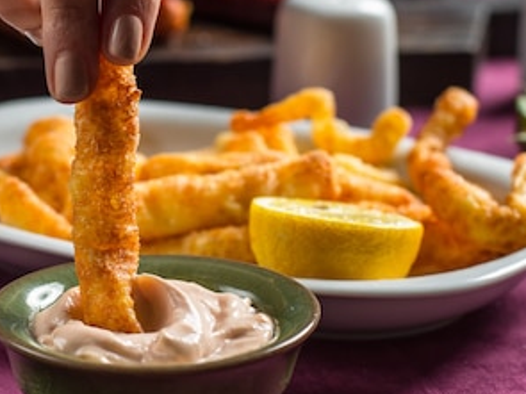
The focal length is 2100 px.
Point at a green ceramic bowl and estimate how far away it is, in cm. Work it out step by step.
Pixel: (156, 389)
Endpoints: (13, 371), (295, 357)
Apparent size = √((295 - 13)² + (371 - 357)²) = 282 px
Physical size ≈ 8.4 cm
Distance = focal length × physical size / apparent size = 2100 × 8.4 / 282 = 62.6 cm
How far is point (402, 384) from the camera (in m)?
0.71
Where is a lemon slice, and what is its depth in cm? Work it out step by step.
Pixel: (332, 239)
Endpoints: (250, 230), (418, 248)
Apparent size = √((418 - 250)² + (248 - 230)²) = 169 px
Physical size ≈ 5.7 cm
Distance = focal length × physical size / apparent size = 2100 × 5.7 / 169 = 70.8 cm
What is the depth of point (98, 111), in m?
0.66
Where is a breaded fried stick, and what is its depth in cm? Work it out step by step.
Pixel: (107, 198)
Endpoints: (107, 63), (107, 327)
Apparent size = 327 - 63 = 264 px
Physical size ≈ 8.3 cm
Distance = focal length × physical size / apparent size = 2100 × 8.3 / 264 = 66.0 cm
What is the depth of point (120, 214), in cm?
65.8
